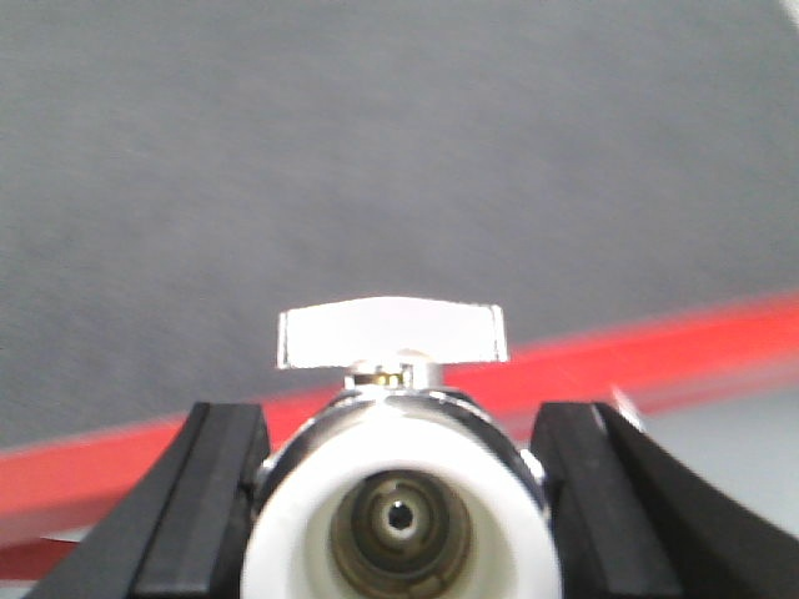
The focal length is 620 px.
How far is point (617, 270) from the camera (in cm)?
41.8
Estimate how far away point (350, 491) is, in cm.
9.8
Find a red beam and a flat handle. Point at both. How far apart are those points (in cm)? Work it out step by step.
Red beam: at (649, 350), depth ≈ 34.9 cm
Flat handle: at (391, 331), depth ≈ 11.6 cm
Gap in the image plane ≈ 14.6 cm
Depth gap = 34.9 - 11.6 = 23.3 cm
Straight-line distance = √(gap in the image plane² + depth gap²) = √(14.6² + 23.3²) = 27.5 cm
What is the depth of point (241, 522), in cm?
8.7
